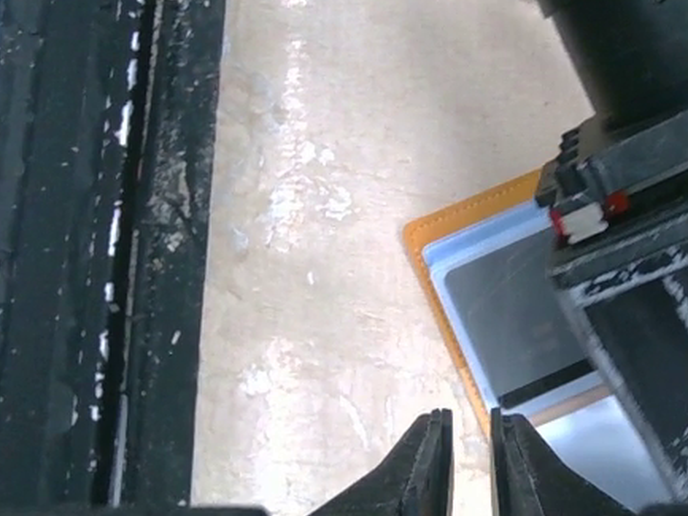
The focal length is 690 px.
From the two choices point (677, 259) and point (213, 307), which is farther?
point (213, 307)

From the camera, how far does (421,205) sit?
0.894 ft

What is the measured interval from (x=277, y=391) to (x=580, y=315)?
152 mm

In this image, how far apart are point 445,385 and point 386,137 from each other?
0.334ft

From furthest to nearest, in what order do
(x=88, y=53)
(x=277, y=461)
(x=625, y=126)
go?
(x=88, y=53)
(x=277, y=461)
(x=625, y=126)

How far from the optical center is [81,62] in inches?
12.49

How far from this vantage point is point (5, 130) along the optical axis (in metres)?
0.317

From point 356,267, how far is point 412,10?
0.364ft

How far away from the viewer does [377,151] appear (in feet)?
0.925

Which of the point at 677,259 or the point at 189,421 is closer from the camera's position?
the point at 677,259

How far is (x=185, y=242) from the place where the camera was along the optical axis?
0.296 meters

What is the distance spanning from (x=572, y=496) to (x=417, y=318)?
178 mm

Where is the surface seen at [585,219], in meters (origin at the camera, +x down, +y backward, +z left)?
(-0.009, -0.148, -0.054)

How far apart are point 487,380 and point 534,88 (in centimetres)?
11.9

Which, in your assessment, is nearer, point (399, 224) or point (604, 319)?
point (604, 319)

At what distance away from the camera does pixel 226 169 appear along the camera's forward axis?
0.297 m

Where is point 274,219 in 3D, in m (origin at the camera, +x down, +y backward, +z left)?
(-0.015, -0.287, 0.026)

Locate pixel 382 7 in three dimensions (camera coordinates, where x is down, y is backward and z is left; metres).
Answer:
(-0.105, -0.294, -0.017)

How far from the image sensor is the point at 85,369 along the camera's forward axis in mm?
290

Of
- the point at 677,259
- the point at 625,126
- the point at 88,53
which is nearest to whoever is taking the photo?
the point at 677,259

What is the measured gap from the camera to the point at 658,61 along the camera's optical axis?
0.490 ft

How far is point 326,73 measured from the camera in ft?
0.964

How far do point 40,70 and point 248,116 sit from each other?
0.092m
